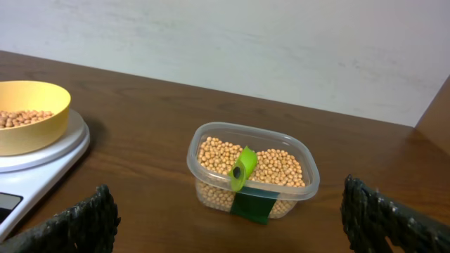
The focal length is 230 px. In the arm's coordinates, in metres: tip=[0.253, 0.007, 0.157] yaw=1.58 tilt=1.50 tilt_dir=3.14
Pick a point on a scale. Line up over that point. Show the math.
Scale: at (31, 171)
Going straight down, the gripper lands: below the image
Gap right in the image: about -0.204 m
Gap up in the image: about 0.136 m
Image right, in the arm's axes = (cos(yaw), sin(yaw)) = (cos(1.58), sin(1.58)) = (-0.009, 1.000)
Image up, in the arm's axes = (-sin(yaw), cos(yaw)) = (-1.000, -0.009)
Move = gap right * image right + gap up * image up = -0.204 * (-0.009, 1.000) + 0.136 * (-1.000, -0.009) = (-0.134, -0.205) m
Goal = tip + move = (0.253, 0.007) + (-0.134, -0.205) = (0.119, -0.198) m
Distance to move = sqrt((-0.134)^2 + (-0.205)^2) = 0.245 m
Lined up already (within 0.02 m)? 0.245 >= 0.02, so no
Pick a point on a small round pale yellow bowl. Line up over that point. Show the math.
Small round pale yellow bowl: at (25, 95)
Going straight down, the gripper lands: below the image
Gap right in the image: about -0.260 m
Gap up in the image: about 0.219 m
Image right, in the arm's axes = (cos(yaw), sin(yaw)) = (cos(1.58), sin(1.58)) = (-0.009, 1.000)
Image up, in the arm's axes = (-sin(yaw), cos(yaw)) = (-1.000, -0.009)
Move = gap right * image right + gap up * image up = -0.260 * (-0.009, 1.000) + 0.219 * (-1.000, -0.009) = (-0.217, -0.262) m
Goal = tip + move = (0.253, 0.007) + (-0.217, -0.262) = (0.036, -0.255) m
Distance to move = sqrt((-0.217)^2 + (-0.262)^2) = 0.340 m
Lined up already (within 0.02 m)? 0.340 >= 0.02, so no
